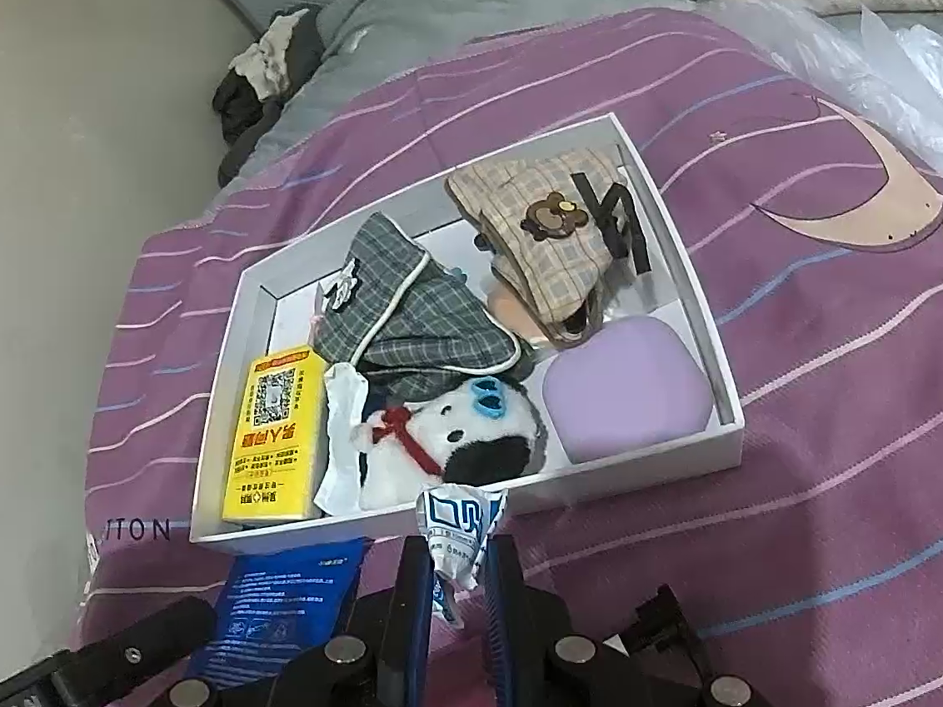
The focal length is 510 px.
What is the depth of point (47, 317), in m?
0.431
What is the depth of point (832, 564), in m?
0.133
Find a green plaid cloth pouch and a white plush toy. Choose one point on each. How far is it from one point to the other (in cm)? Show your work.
Green plaid cloth pouch: at (409, 323), depth ≈ 22.0 cm
White plush toy: at (474, 435), depth ≈ 19.1 cm
Gap across the image ≈ 5.5 cm
Depth gap = 22.0 - 19.1 = 2.9 cm
Distance = sqrt(gap across the image^2 + depth gap^2) = sqrt(5.5^2 + 2.9^2) = 6.2 cm
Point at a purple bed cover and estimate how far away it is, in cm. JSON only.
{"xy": [858, 589], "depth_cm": 12.3}
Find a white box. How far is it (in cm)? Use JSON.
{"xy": [279, 289], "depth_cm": 34.7}
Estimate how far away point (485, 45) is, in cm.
36.0
